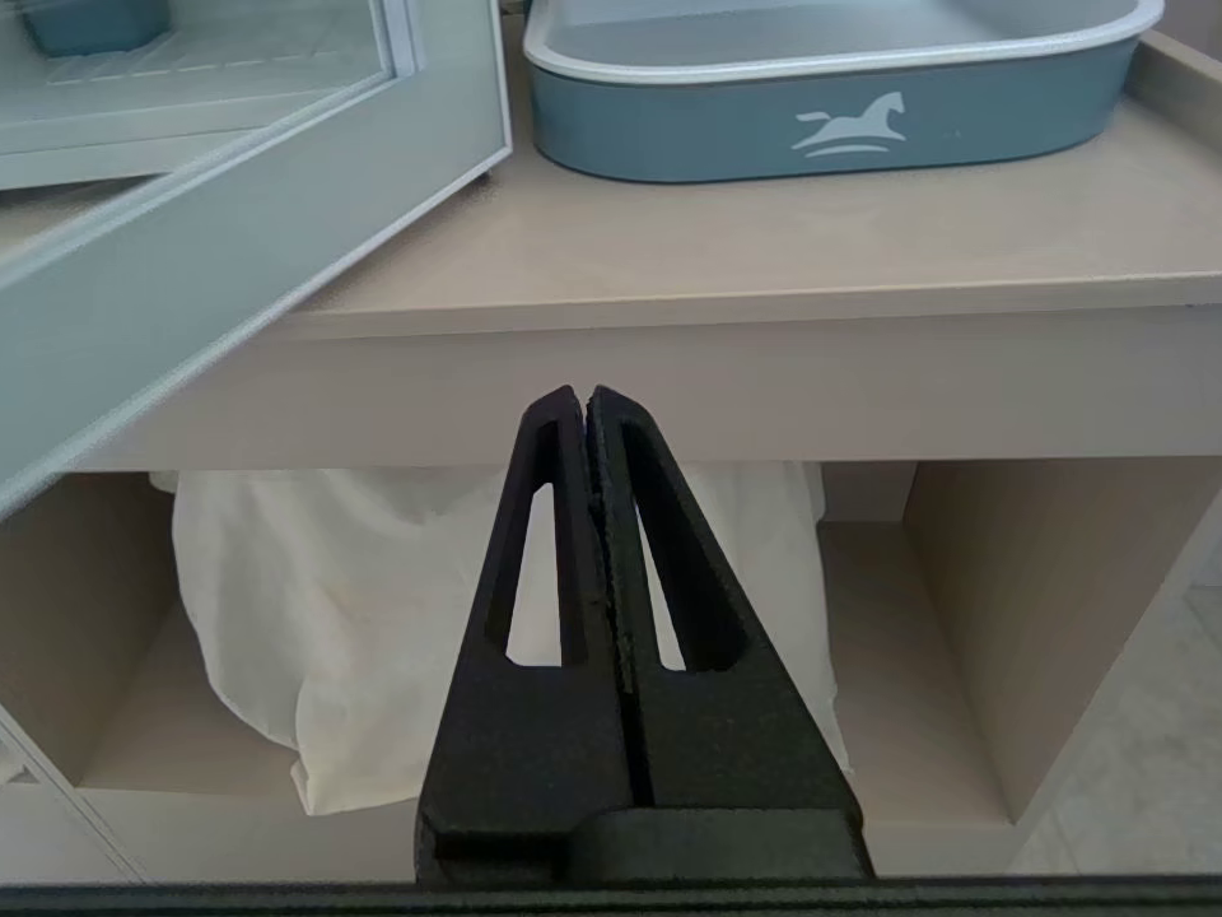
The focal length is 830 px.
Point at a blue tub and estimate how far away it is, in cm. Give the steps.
Position in the image: (691, 91)
Endpoints: (532, 91), (1120, 91)
Apparent span = 1120 − 532 = 588 px
Real span ≈ 31.3 cm
Depth = focal length × real span / apparent span = 830 × 31.3 / 588 = 44.2 cm
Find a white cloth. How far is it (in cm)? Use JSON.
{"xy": [329, 555], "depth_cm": 64.6}
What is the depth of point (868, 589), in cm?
83.2
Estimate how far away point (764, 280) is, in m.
0.367
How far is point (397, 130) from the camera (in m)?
0.387
